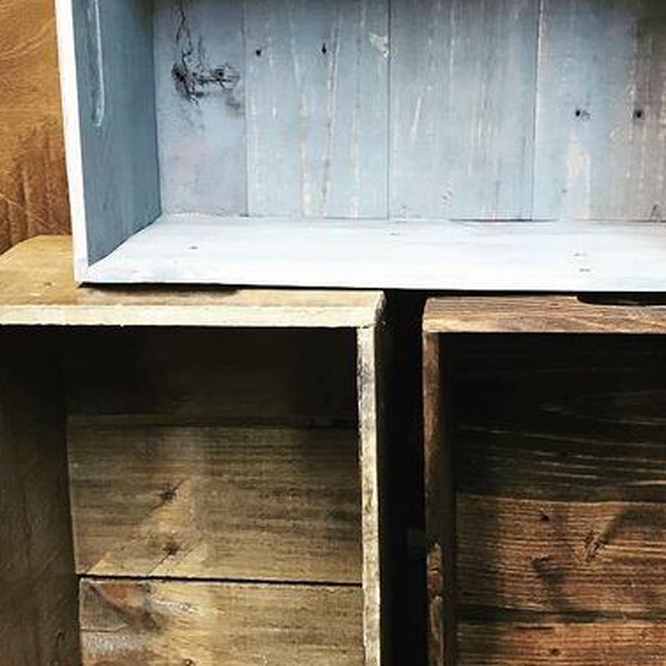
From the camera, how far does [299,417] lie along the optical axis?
1.27m

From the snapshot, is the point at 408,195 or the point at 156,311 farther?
the point at 408,195

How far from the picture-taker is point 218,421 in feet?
4.21

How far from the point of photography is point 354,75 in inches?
47.6

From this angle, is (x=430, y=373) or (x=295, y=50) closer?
(x=430, y=373)

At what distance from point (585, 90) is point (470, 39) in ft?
0.35

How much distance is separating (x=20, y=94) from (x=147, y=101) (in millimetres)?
117

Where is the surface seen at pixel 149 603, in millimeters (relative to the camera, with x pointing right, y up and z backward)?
(-178, -262, -1324)

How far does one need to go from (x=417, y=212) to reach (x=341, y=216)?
69 millimetres

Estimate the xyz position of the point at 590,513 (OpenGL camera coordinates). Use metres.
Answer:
(0.23, -0.16, -1.23)

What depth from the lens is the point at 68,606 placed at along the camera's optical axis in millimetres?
1301

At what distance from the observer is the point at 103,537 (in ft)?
4.32

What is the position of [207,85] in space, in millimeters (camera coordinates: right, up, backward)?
(-110, 218, -1229)

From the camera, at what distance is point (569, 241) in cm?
112

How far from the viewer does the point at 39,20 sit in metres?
1.21

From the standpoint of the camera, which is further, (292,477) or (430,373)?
(292,477)

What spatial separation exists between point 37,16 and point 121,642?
0.59m

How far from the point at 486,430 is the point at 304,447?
0.17 metres

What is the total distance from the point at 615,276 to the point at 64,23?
44 cm

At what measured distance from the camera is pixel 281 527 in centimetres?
129

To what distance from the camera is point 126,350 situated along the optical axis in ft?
4.19
